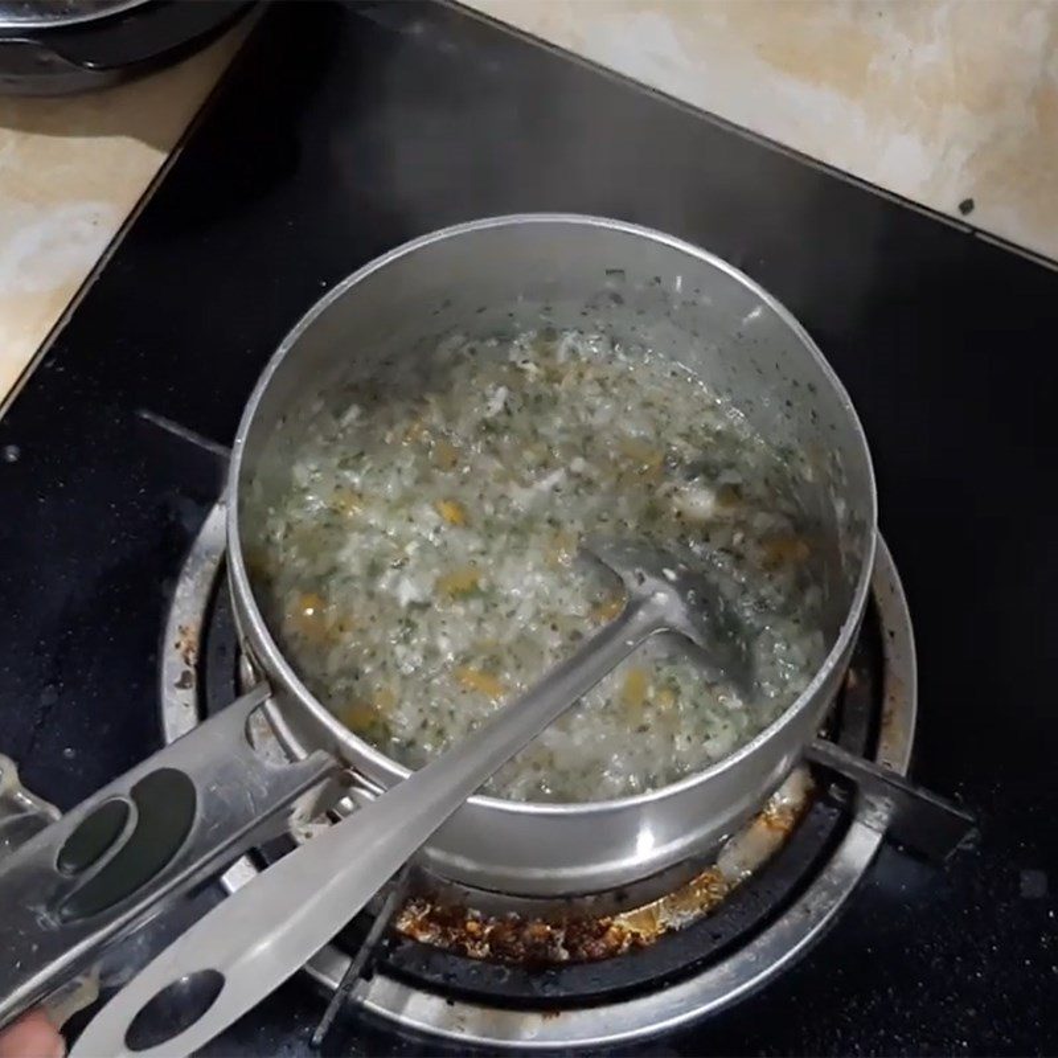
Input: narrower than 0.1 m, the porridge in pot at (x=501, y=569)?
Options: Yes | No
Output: No
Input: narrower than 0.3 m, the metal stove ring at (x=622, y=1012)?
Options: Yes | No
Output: Yes
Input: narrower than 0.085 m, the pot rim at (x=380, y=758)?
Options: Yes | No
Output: No
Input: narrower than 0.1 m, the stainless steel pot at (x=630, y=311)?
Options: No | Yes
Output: No
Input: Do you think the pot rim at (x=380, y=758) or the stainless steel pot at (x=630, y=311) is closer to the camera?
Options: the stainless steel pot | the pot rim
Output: the pot rim
